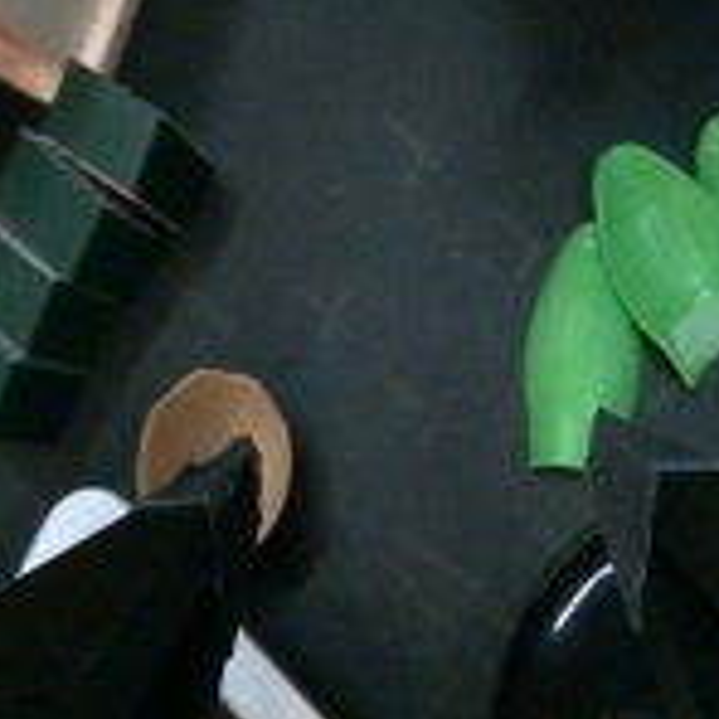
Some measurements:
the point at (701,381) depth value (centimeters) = 21.6
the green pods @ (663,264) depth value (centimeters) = 21.0
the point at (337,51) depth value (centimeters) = 25.7
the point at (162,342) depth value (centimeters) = 26.0
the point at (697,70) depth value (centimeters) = 22.7
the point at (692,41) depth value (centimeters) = 22.8
